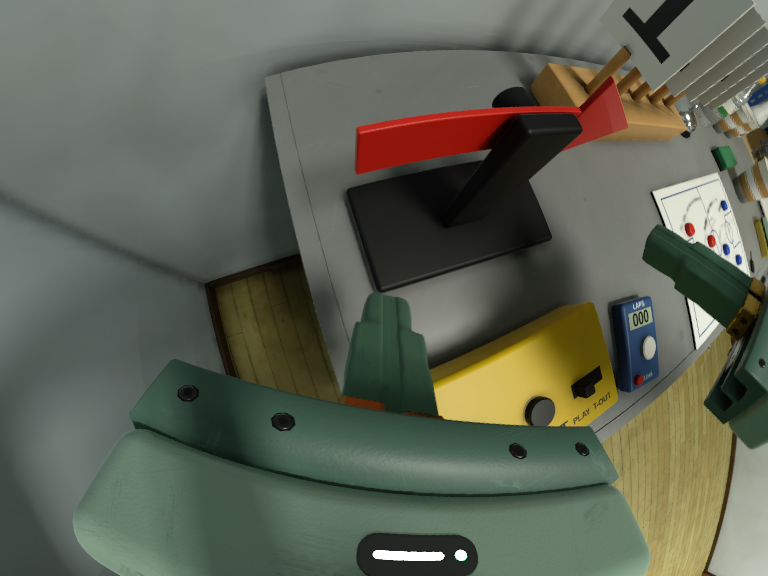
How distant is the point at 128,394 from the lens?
16.98 inches

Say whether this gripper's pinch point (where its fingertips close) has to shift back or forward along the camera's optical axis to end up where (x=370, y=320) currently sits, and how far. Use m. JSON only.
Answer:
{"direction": "back", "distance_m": 0.029}

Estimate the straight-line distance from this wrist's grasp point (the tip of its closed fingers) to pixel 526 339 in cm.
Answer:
11.6

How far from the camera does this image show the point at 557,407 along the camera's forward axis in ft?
0.654

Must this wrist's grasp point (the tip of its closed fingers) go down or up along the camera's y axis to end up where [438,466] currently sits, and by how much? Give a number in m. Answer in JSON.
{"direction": "down", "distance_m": 0.022}

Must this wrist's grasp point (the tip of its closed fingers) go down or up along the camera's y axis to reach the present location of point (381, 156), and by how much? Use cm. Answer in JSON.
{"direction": "up", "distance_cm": 7.0}

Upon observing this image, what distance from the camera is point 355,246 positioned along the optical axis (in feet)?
0.826

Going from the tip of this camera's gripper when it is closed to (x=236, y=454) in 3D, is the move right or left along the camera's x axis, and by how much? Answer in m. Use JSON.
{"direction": "left", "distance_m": 0.025}

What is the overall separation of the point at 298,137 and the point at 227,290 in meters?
0.910

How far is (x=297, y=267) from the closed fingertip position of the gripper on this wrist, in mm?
960

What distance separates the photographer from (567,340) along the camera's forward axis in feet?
0.680

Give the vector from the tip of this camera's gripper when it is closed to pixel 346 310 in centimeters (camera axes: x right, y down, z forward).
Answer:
(-2.9, 0.5, 9.2)

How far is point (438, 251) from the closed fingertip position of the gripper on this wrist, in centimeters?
10.9

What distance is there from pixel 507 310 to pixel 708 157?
2.085 ft

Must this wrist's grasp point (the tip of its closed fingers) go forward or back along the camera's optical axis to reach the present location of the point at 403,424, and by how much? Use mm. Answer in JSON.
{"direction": "back", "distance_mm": 91}

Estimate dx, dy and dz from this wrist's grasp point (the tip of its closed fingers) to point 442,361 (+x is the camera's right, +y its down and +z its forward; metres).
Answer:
(0.047, 0.047, 0.094)

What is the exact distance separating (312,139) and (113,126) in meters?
0.260

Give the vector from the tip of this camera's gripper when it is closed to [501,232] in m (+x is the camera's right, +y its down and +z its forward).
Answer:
(0.100, -0.059, 0.100)

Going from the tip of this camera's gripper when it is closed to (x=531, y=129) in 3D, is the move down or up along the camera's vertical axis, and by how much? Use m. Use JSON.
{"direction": "up", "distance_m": 0.080}

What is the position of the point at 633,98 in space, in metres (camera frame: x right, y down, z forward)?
(0.326, -0.247, 0.266)
